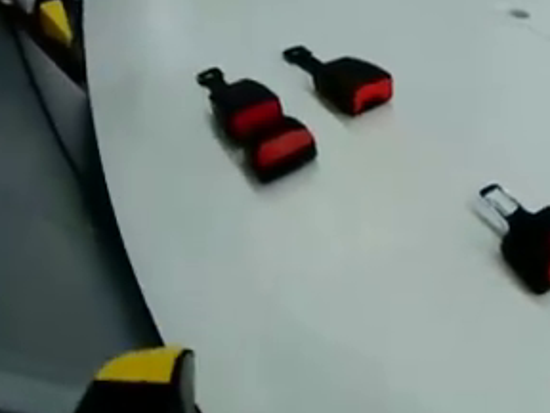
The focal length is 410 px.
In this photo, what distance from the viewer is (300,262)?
0.867 ft

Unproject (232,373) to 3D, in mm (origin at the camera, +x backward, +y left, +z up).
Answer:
(-222, 30, -95)

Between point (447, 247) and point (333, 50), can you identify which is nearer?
point (447, 247)

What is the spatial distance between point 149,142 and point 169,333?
20.0 centimetres

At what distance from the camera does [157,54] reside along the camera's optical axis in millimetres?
516

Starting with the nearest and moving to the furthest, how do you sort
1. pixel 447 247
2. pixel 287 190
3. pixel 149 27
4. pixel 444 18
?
pixel 447 247, pixel 287 190, pixel 444 18, pixel 149 27

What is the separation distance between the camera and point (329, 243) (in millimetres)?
270

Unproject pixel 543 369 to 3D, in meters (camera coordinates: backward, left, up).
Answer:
(-0.182, -0.146, -0.099)

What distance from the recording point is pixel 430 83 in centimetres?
38.1

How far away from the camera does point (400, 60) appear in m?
0.421

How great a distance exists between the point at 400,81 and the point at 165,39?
14.06 inches

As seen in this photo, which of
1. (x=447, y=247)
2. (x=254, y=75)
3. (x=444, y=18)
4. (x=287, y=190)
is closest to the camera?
(x=447, y=247)

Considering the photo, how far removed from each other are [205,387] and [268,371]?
0.039 m

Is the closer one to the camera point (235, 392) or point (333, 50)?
point (235, 392)

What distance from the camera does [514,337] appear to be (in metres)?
0.200

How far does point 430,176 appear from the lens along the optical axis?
29.5 cm

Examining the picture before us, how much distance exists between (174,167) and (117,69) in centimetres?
25.7

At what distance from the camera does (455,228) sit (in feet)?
0.853

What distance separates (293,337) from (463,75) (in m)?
0.331

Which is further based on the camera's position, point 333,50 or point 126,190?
point 333,50

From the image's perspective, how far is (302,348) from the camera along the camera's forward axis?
0.225m

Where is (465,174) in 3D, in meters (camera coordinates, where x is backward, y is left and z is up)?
(-0.291, -0.148, 0.024)

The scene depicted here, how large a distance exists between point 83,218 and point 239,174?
0.154 meters
